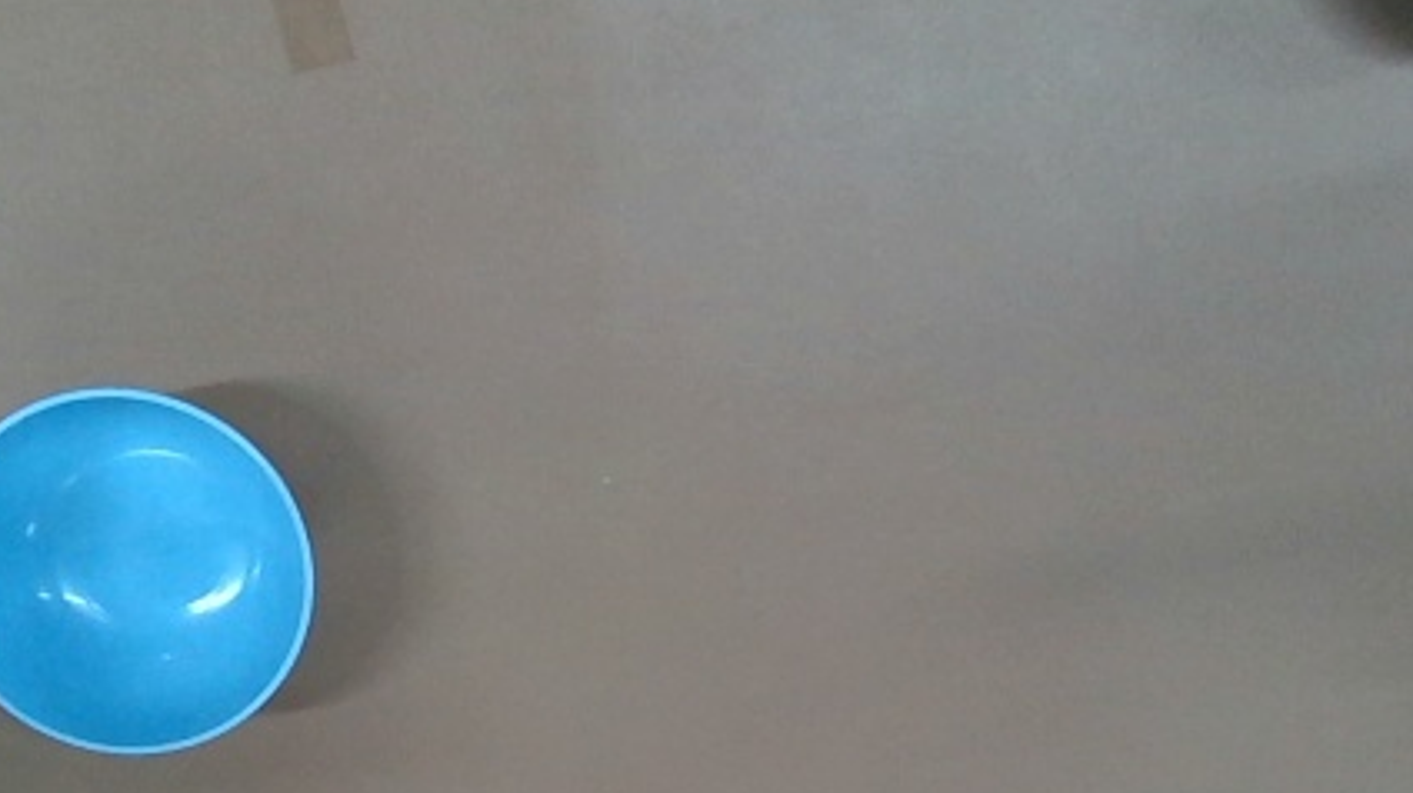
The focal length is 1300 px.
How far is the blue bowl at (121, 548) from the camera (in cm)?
48.0
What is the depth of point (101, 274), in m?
0.48
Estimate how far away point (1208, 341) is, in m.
0.52
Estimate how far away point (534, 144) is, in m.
0.48
